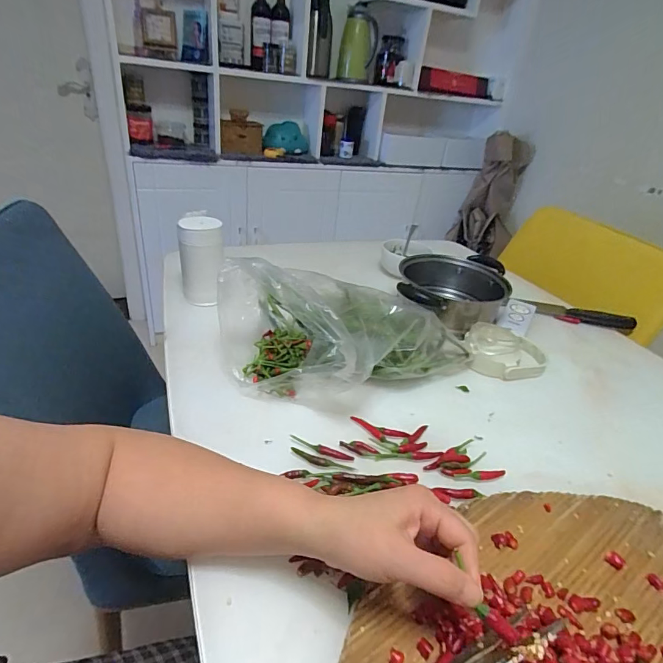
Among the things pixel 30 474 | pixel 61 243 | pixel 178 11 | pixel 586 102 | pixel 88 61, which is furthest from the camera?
pixel 586 102

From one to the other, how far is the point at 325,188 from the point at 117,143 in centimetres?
77.4

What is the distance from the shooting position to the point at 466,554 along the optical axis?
0.933 feet

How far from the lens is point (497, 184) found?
182.8cm

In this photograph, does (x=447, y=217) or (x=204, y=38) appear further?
(x=447, y=217)

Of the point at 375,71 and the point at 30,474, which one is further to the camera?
the point at 375,71

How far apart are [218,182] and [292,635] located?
1487 mm

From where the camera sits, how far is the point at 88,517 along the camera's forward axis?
1.065ft

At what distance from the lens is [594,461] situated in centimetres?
50.0

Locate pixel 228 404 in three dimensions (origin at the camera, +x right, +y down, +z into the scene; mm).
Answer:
(-127, 90, 520)

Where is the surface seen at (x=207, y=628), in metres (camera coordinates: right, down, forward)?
(-0.092, 0.221, 0.314)

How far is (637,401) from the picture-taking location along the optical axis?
1.964ft

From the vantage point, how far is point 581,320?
0.808 m

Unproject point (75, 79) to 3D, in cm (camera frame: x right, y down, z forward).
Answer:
(-87.3, -85.8, 143.9)

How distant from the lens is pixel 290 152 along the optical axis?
1.646m

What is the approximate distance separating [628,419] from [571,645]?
36.4cm

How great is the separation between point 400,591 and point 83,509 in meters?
0.252

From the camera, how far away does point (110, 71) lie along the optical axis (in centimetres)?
135.6

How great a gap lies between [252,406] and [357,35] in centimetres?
172.4

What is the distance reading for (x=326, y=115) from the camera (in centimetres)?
166.7

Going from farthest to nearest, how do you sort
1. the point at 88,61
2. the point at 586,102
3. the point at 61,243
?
the point at 586,102, the point at 88,61, the point at 61,243

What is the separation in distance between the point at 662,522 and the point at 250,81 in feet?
5.197

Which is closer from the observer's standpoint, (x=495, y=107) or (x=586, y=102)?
(x=586, y=102)
